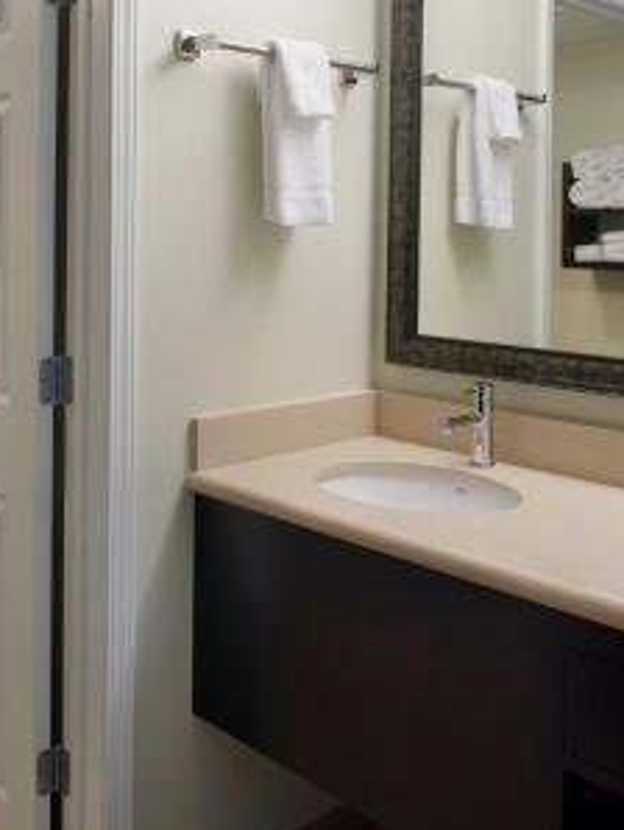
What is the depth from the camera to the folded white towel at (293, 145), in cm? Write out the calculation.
Edge pixels: (298, 39), (298, 228)
True span across the line of sight ≈ 35.5 cm
Span in the image = 228 - 39 = 189 px
Focal length ≈ 990 px
Depth = focal length * true span / span in the image = 990 * 35.5 / 189 = 186.0 cm
